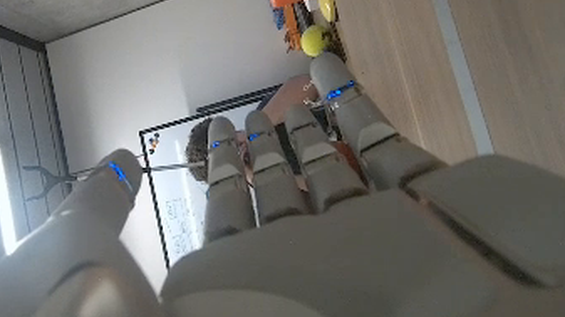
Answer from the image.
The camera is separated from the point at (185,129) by 2.0 m.
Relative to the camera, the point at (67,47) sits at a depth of 2.2 m.
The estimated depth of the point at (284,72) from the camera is 2.3 m.
